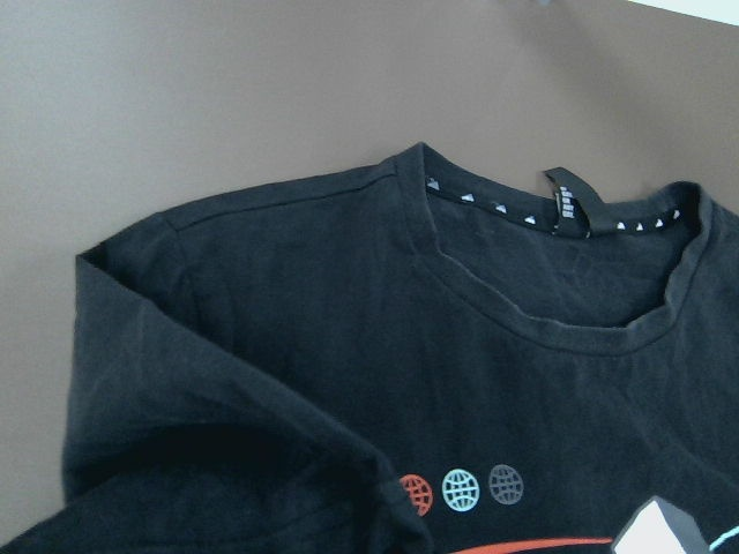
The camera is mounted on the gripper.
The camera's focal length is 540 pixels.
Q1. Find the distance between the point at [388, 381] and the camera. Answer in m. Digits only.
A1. 0.257

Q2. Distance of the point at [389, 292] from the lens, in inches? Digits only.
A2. 10.9

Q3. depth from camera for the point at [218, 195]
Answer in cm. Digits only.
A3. 27.9

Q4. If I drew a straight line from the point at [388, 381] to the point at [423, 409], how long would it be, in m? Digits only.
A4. 0.021

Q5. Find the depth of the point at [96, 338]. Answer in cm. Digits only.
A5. 22.2

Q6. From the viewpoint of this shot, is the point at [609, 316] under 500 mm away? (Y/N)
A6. Y

